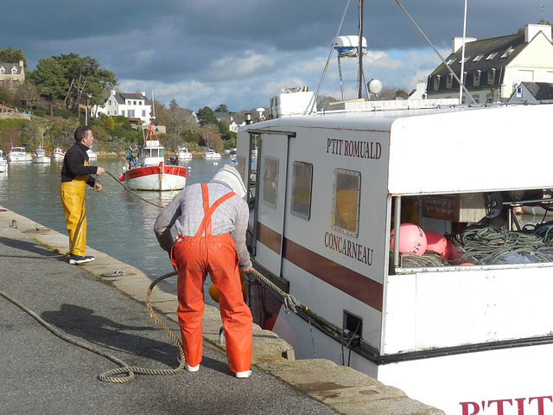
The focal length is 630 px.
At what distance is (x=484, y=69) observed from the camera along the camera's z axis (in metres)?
63.2

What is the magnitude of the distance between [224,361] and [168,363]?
481mm

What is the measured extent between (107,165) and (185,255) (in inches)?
2892

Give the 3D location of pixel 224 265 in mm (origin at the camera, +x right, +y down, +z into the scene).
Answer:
(-406, 454, 4883)

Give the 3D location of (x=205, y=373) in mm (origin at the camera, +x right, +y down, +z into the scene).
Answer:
(-589, 1368, 5191)

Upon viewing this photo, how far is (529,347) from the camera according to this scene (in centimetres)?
582

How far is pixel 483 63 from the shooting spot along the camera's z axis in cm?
6481

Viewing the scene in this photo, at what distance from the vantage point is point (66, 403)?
4578mm

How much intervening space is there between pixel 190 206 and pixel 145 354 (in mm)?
1662

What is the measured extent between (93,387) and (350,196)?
285 cm

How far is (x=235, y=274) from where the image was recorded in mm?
4988

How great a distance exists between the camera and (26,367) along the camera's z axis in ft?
17.5

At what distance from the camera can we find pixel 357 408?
442 cm

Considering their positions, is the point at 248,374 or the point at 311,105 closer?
the point at 248,374

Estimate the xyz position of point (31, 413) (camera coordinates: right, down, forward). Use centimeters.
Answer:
(-172, 145, 441)

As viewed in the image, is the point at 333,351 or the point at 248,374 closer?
the point at 248,374

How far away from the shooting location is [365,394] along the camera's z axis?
4711 mm

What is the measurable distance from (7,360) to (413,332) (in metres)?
3.56

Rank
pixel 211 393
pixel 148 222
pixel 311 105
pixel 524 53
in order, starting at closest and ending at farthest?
pixel 211 393
pixel 311 105
pixel 148 222
pixel 524 53

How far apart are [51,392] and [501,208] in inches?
191

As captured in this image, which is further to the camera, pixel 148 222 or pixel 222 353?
pixel 148 222

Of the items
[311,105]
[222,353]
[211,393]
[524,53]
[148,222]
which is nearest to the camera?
[211,393]

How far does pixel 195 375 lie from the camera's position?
512 centimetres
